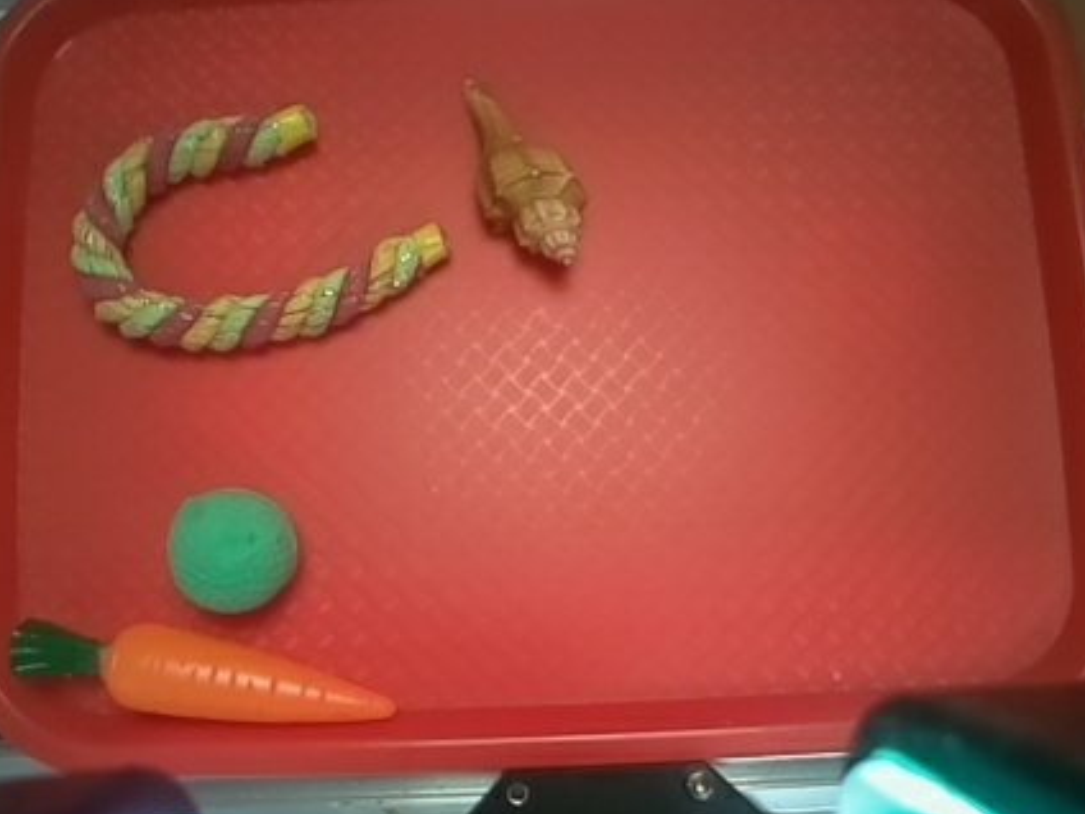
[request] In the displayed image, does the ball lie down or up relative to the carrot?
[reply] up
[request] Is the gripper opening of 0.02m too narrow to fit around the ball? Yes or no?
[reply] Yes.
